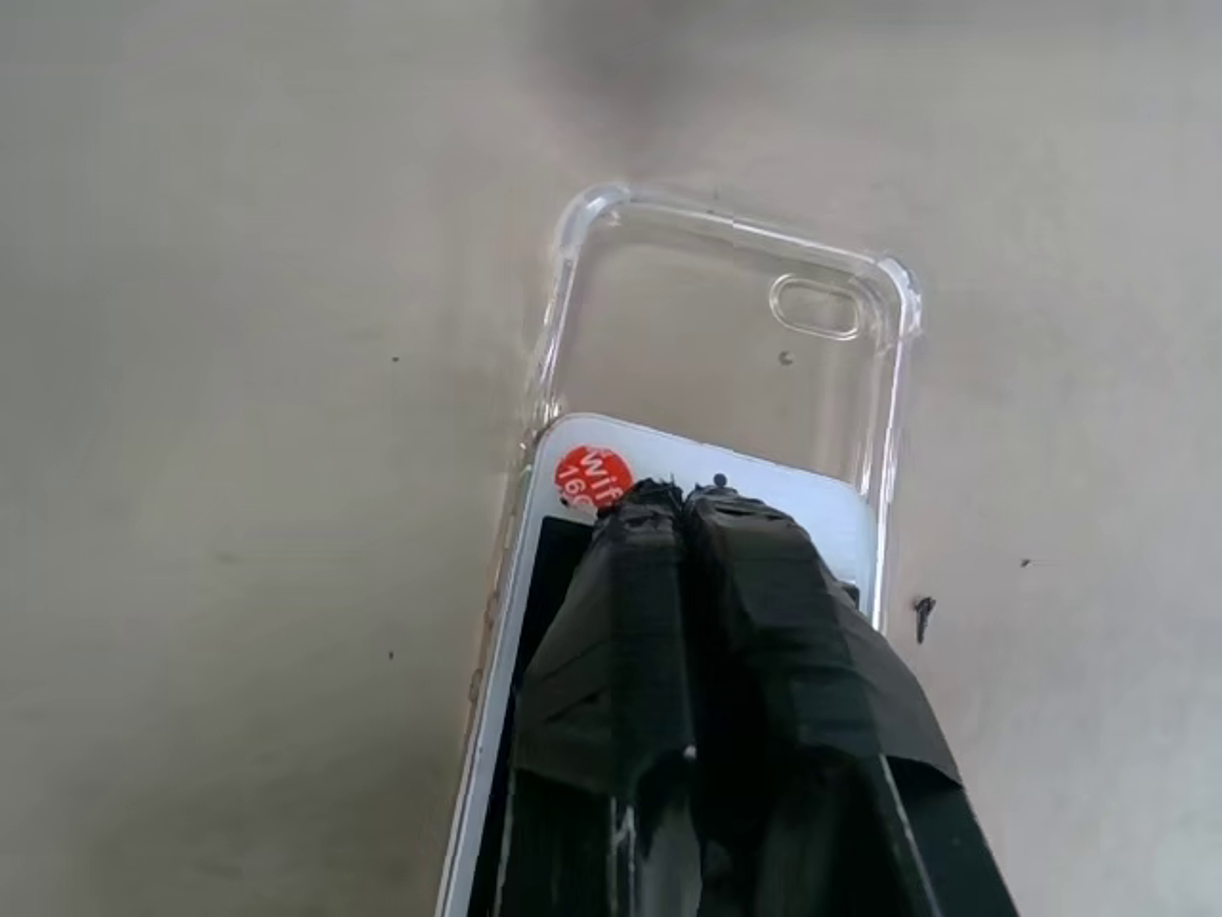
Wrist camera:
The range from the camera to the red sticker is eleven centimetres.
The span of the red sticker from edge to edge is one centimetre.
